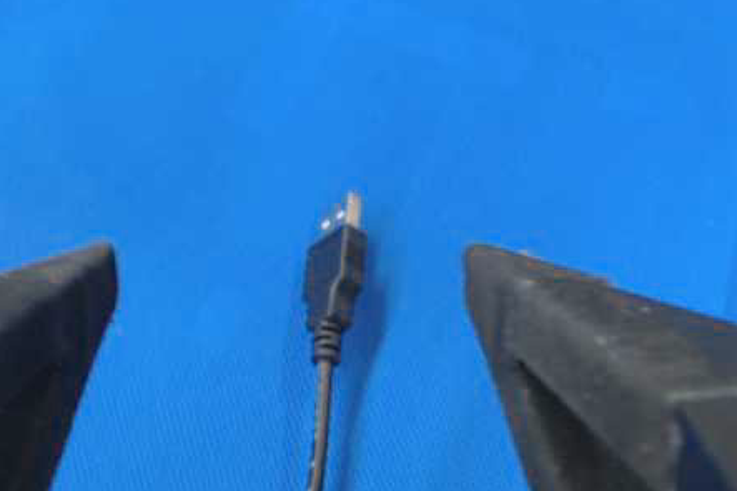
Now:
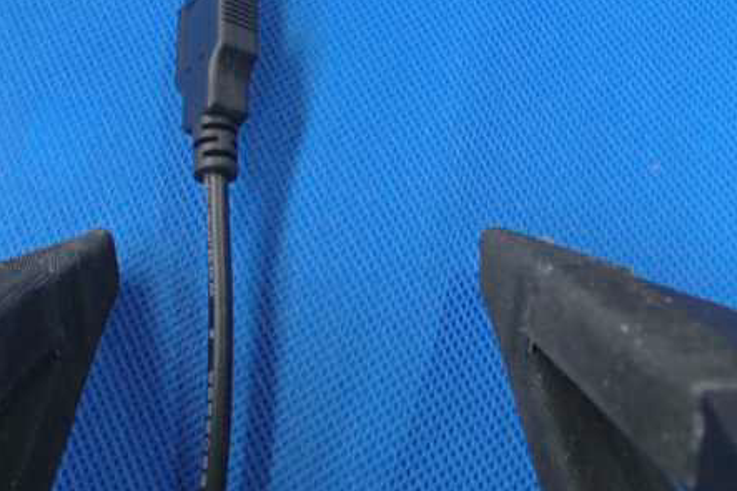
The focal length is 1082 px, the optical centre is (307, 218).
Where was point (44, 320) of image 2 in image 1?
on the gripper
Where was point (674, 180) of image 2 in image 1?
hidden
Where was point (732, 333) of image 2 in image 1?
on the gripper
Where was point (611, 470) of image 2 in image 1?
on the gripper
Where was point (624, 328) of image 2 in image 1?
on the gripper
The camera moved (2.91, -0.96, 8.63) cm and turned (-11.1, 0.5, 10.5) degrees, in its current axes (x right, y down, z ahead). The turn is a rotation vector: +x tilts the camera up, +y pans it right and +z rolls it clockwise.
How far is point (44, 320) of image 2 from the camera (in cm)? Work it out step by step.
Same point in image 1: it moves with the camera, so can't triangulate
Depth by eye ≈ 13.9 cm
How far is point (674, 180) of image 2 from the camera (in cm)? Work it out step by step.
Same point in image 1: hidden, so can't triangulate
Depth by eye ≈ 17.6 cm
